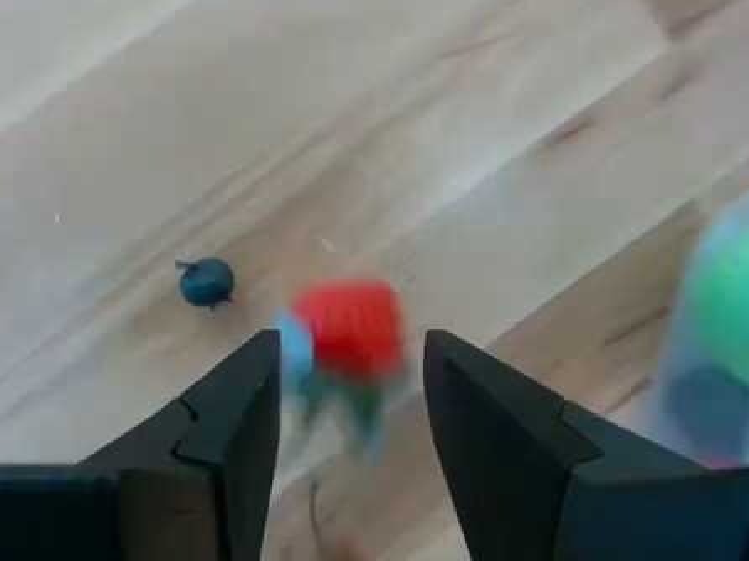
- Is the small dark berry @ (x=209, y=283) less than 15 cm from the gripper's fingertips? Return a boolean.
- True
